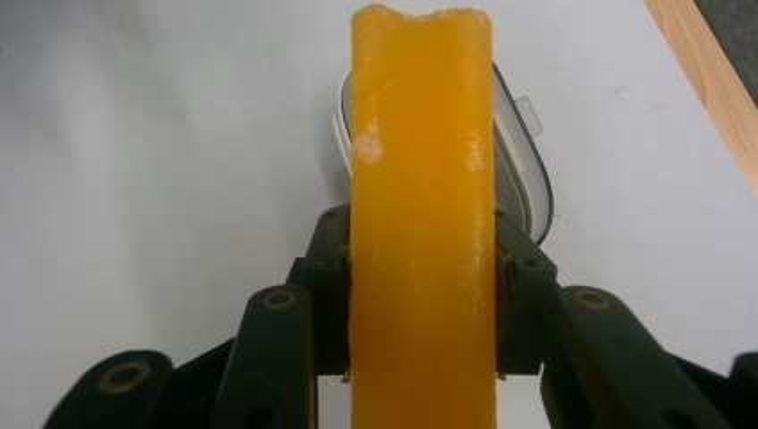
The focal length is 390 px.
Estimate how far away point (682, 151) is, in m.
0.254
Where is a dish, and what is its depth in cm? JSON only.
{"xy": [530, 168], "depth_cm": 18.5}
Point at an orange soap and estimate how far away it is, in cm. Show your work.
Location: (421, 215)
Opposite edges: (351, 217), (494, 217)
Span in pixels = 494 - 351 = 143 px
Actual span ≈ 3.0 cm
Depth = focal length × actual span / span in pixels = 390 × 3.0 / 143 = 8.2 cm
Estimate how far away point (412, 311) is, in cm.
7.8
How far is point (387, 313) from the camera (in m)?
0.079
